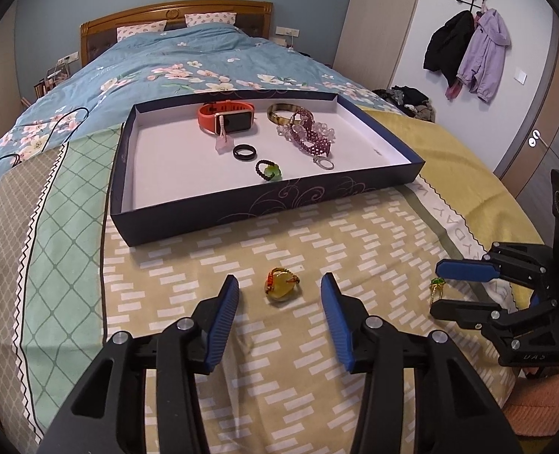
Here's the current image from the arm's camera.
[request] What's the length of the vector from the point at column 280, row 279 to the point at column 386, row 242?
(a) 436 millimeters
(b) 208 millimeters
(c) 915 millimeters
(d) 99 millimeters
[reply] d
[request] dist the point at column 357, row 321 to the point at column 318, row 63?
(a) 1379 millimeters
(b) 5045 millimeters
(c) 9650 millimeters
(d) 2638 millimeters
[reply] a
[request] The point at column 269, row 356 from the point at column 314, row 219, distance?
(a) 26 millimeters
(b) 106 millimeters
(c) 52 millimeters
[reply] b
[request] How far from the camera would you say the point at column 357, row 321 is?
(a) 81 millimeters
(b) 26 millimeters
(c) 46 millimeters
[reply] a
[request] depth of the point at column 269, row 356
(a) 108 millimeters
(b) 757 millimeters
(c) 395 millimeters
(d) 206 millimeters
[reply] a
